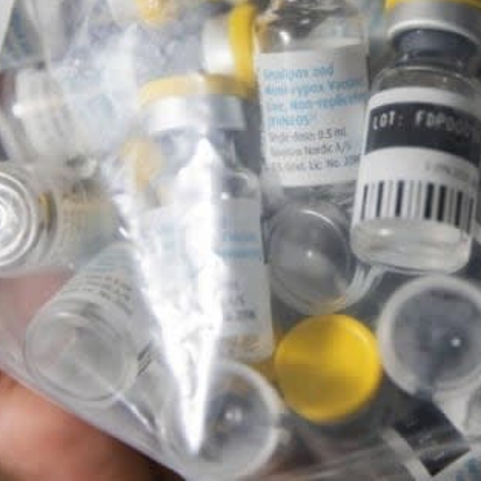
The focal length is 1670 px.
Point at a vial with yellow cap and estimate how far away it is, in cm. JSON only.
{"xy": [423, 131], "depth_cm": 20.6}
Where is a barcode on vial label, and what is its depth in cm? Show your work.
Pixel: (417, 203)
Edge pixels: (360, 197), (474, 208)
Size in the image = sqrt((474 - 360)^2 + (208 - 197)^2) = 115 px
True size: about 1.4 cm
Depth = focal length * true size / size in the image = 1670 * 1.4 / 115 = 20.3 cm
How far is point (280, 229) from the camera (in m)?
0.220
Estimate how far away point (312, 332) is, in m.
0.215
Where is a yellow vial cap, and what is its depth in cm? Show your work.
Pixel: (329, 368)
Edge pixels: (303, 417), (354, 318)
Size in the image = sqrt((354 - 303)^2 + (417 - 318)^2) = 111 px
True size: about 1.4 cm
Depth = focal length * true size / size in the image = 1670 * 1.4 / 111 = 21.1 cm
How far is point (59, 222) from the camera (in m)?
0.221
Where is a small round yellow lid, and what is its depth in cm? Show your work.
Pixel: (192, 88)
Edge pixels: (142, 89), (245, 86)
Size in the image = sqrt((245 - 142)^2 + (89 - 86)^2) = 103 px
True size: about 1.3 cm
Depth = focal length * true size / size in the image = 1670 * 1.3 / 103 = 21.1 cm
